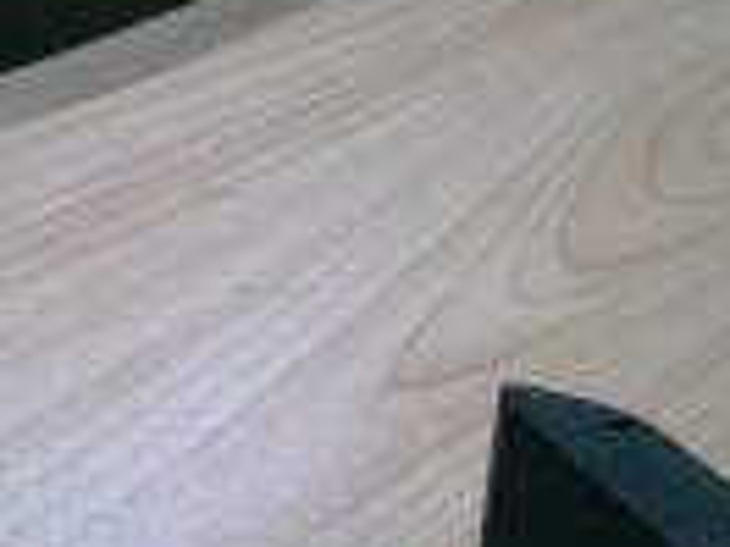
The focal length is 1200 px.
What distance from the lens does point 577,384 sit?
0.620 ft

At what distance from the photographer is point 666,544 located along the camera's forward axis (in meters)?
0.081

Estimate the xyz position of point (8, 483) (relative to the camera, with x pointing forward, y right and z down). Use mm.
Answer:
(147, -45, 27)

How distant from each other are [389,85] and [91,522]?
12.1cm

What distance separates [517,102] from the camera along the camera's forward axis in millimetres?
246

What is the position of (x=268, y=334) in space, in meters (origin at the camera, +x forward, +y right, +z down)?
(0.180, -0.015, 0.009)

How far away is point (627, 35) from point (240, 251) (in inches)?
4.66

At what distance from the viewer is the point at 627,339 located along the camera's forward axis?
0.200 m

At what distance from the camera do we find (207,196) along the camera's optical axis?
20.1 centimetres

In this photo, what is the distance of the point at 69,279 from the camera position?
17.8 centimetres

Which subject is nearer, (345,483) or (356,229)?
(345,483)

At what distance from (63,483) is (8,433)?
11 mm

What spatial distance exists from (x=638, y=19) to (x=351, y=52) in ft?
0.232

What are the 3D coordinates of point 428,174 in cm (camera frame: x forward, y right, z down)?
(22.1, 1.0, -1.7)

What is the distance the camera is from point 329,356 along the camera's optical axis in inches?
7.09

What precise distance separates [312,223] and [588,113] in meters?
0.070

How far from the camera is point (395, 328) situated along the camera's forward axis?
0.189 metres

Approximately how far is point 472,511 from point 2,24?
11.6cm

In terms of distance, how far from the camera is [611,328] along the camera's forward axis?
201 millimetres
